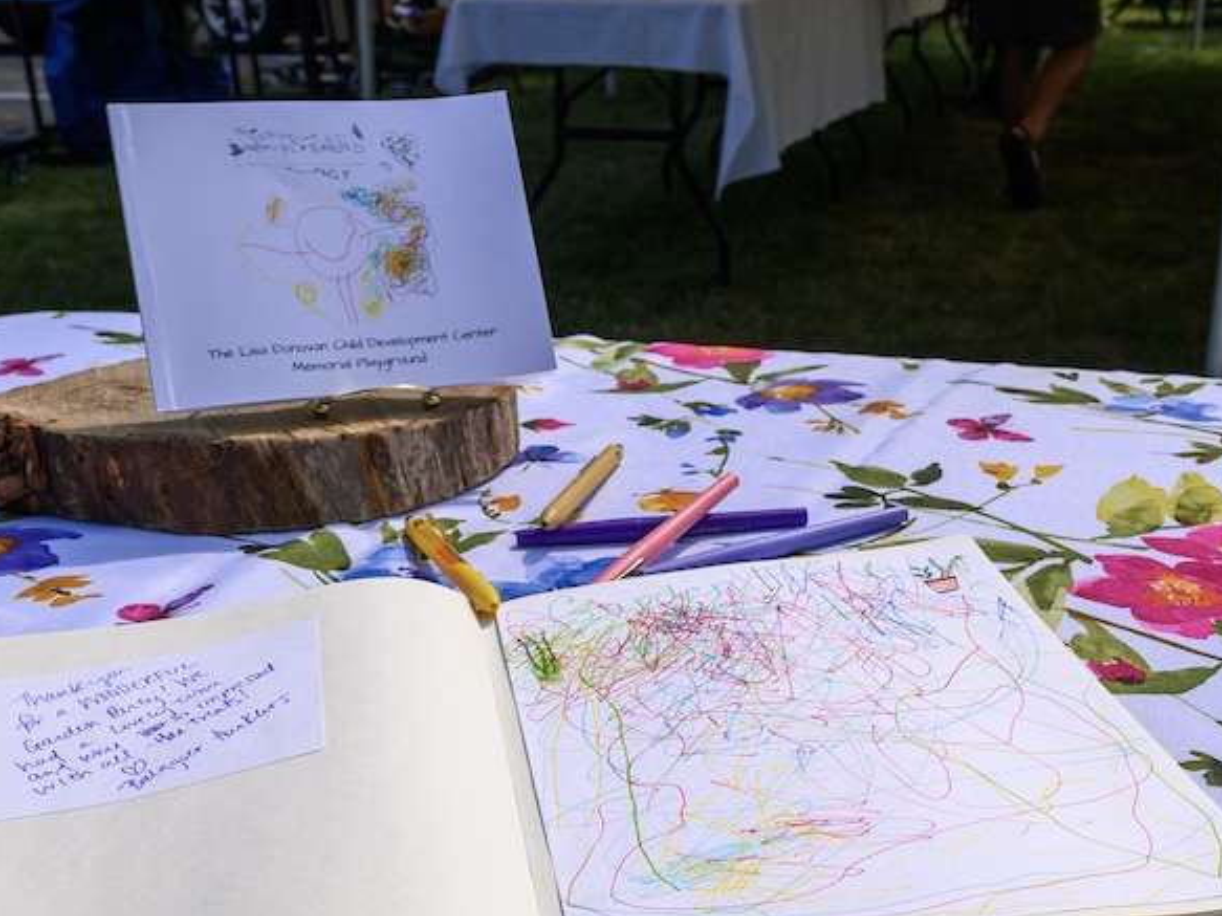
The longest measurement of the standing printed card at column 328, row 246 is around 198mm.
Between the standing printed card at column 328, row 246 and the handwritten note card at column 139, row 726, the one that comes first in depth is the handwritten note card.
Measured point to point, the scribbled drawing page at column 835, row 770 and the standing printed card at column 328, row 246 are 426mm apart.
